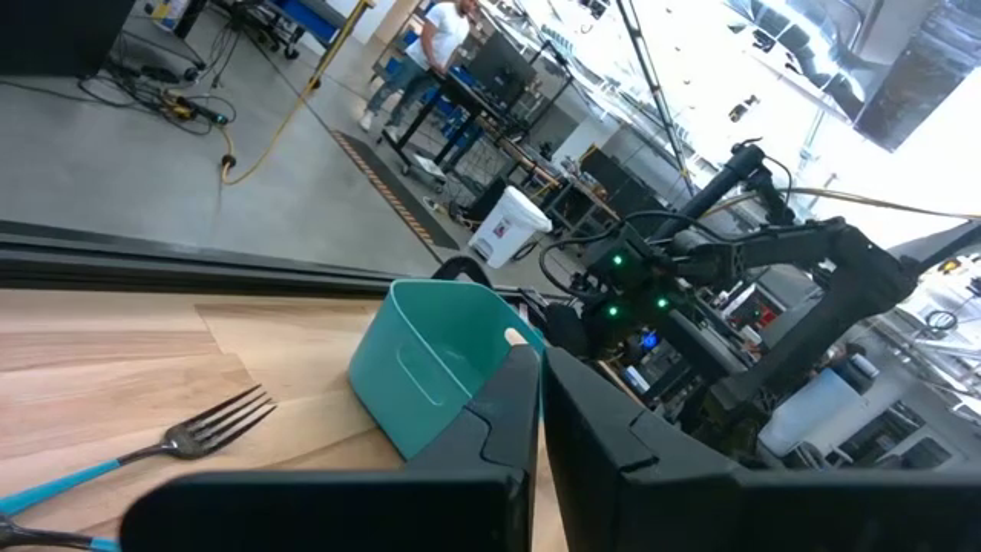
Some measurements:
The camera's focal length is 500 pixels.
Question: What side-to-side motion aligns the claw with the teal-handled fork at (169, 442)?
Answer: Maybe 17.0 cm to the left.

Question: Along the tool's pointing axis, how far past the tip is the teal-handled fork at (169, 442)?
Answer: Around 10.2 cm to go.

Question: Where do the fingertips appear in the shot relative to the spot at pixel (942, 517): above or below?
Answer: The fingertips appear above the spot at pixel (942, 517) in the shot.

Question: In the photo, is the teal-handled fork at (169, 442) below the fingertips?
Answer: Yes.

